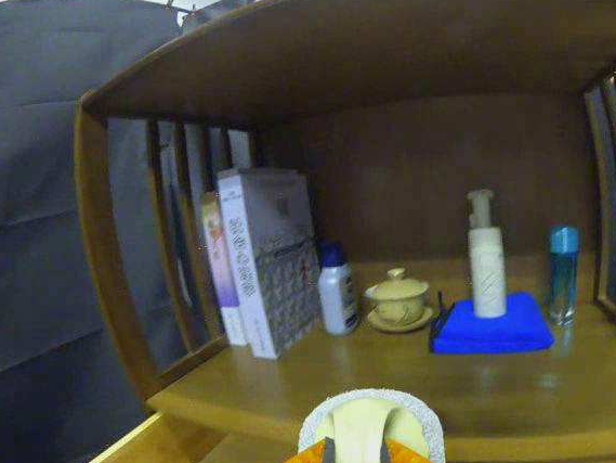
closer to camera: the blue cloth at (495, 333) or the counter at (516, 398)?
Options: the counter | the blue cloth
the counter
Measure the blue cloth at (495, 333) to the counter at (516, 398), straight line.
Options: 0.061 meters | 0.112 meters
0.112 meters
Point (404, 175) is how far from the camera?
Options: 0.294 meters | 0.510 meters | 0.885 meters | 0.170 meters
0.510 meters
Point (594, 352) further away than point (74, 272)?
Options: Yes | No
No
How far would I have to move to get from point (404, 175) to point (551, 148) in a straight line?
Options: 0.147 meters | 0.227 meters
0.227 meters
